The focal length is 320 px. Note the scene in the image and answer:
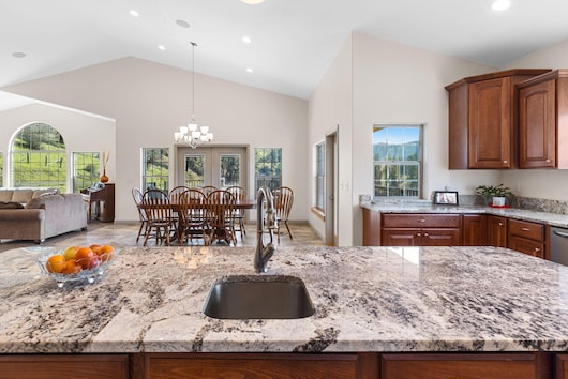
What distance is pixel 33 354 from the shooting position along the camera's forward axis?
0.71 metres

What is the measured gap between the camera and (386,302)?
3.22 ft

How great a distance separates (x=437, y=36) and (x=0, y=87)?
8697mm

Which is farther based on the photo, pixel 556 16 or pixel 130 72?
pixel 130 72

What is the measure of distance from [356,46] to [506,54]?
1705 millimetres

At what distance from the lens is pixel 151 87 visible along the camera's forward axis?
724 centimetres

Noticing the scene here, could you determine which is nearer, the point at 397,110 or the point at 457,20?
the point at 457,20

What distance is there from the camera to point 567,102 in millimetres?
3120

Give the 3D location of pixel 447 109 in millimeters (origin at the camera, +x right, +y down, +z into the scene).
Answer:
(1975, -976, 4075)

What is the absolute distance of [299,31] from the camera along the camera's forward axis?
4.08 m

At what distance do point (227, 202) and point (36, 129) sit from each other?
6870 millimetres

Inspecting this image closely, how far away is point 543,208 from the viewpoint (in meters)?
3.64

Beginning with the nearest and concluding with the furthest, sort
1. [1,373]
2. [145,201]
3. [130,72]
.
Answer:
[1,373], [145,201], [130,72]

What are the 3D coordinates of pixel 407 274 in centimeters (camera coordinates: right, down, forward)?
(46, 32, 127)

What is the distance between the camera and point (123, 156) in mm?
7290

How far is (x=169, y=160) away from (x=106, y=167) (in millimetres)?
1977

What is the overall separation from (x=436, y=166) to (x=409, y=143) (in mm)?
419

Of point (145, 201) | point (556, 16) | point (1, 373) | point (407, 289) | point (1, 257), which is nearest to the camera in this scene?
point (1, 373)

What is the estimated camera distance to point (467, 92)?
12.1ft

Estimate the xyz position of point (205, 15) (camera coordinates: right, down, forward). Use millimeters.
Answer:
(-1056, -2319, 4207)

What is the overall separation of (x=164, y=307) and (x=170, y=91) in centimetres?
724

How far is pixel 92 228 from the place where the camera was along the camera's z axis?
22.2 ft

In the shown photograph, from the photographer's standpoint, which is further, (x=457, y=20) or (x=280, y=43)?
(x=280, y=43)
